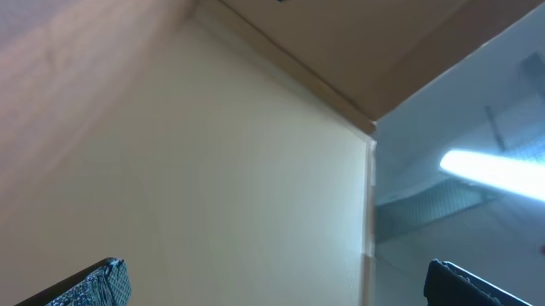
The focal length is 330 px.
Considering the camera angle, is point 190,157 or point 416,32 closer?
point 190,157

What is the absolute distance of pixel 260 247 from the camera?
2.421ft

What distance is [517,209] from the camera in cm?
213.7

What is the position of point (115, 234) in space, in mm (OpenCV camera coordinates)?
(-292, 152, 602)

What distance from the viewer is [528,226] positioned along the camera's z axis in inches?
83.12

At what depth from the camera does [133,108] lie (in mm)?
756

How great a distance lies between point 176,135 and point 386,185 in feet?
7.657

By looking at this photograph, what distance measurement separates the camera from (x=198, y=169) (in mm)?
762

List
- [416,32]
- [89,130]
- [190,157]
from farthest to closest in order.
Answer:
[416,32]
[190,157]
[89,130]

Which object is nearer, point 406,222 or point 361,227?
point 361,227

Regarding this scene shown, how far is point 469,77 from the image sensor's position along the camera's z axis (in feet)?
7.095

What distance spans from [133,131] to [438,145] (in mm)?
2443

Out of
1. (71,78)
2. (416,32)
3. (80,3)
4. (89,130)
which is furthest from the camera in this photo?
(416,32)

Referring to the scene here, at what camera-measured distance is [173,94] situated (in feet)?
2.733

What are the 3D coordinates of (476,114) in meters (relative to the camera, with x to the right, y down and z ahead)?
(1.472, -0.278, 2.306)

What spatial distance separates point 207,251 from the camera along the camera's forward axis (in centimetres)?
67.4

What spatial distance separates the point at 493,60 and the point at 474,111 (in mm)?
388

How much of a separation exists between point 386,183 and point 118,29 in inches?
102.56

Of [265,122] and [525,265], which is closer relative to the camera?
[265,122]

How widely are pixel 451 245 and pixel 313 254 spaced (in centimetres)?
206.0

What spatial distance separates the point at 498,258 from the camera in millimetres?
2229

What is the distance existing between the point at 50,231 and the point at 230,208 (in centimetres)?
34.6

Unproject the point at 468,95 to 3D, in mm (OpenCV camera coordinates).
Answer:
(1371, -402, 2238)
